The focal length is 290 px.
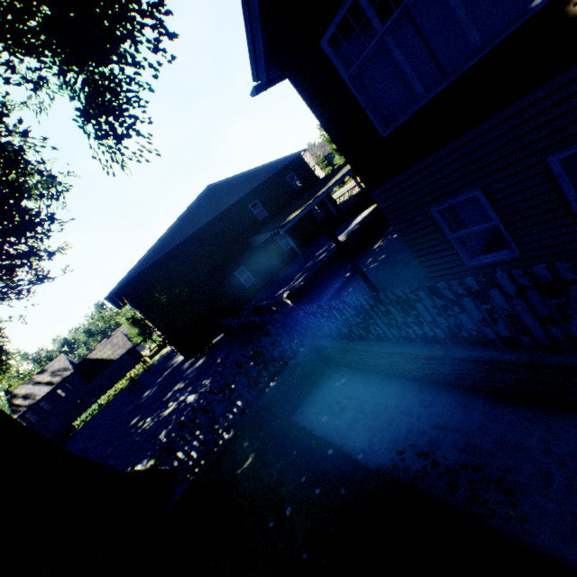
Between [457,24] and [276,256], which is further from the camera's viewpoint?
[276,256]

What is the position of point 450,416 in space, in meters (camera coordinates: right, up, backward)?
(2.78, -2.21, -4.96)

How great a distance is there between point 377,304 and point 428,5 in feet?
32.1

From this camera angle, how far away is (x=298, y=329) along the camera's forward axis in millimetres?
8773

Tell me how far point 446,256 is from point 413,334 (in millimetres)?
2491

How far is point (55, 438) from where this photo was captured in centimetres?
3203

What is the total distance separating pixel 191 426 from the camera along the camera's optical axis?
9.95 meters

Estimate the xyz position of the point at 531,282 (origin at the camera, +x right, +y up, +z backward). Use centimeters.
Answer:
(268, 6, -319)

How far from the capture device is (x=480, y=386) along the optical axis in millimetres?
4812

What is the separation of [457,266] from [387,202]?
2.18 meters

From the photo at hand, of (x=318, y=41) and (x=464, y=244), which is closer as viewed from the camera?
(x=318, y=41)

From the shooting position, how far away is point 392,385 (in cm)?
650

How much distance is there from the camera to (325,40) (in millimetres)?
5246

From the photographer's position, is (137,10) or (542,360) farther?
(137,10)

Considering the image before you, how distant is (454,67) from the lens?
8891mm

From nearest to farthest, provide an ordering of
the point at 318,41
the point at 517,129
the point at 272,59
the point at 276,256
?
the point at 517,129
the point at 318,41
the point at 272,59
the point at 276,256

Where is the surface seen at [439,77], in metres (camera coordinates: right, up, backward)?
(4.42, 6.17, -8.45)

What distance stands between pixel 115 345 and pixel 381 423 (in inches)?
2651

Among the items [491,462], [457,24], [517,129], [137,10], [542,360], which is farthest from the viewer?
[137,10]

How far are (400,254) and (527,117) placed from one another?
843 centimetres

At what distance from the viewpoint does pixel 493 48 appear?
393 cm

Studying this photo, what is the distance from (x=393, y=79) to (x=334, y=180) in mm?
16116

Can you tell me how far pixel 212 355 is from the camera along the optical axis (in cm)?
1688
